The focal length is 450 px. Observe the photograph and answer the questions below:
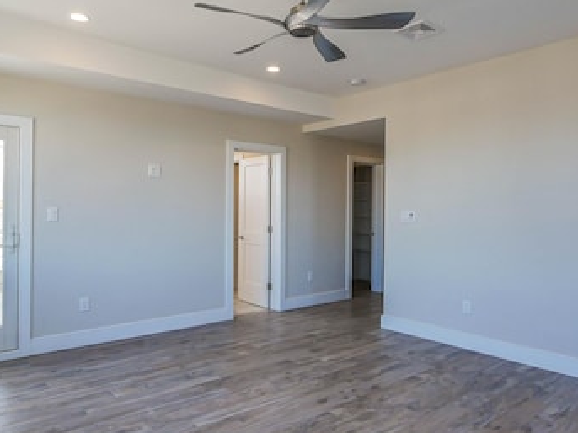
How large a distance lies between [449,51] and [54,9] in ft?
10.4

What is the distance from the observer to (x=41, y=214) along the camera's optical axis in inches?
161

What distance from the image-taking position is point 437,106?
4.60m

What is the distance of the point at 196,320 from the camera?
5.11 metres

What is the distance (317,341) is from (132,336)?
1.91m

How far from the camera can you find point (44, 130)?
4073mm

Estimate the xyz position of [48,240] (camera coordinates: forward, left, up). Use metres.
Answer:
(4.12, 2.22, -0.22)

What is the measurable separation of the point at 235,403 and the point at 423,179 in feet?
9.67

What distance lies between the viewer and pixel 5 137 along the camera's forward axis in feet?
12.8

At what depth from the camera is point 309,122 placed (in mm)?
5862

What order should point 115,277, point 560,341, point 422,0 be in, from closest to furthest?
point 422,0 → point 560,341 → point 115,277

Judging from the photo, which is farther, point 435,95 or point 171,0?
point 435,95

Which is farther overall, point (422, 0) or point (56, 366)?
point (56, 366)

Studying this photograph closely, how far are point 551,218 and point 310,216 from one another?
3096 mm

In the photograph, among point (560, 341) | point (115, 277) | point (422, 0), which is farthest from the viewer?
point (115, 277)

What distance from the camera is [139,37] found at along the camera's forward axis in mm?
3676

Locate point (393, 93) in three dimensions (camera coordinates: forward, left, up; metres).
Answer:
(5.02, -1.17, 1.38)

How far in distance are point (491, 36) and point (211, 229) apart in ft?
11.2

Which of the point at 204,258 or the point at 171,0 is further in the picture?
the point at 204,258

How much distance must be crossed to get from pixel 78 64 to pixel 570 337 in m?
4.60

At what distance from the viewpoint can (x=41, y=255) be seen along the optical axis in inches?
161

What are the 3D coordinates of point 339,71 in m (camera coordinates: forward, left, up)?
(4.50, -0.51, 1.45)

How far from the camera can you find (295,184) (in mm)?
6046
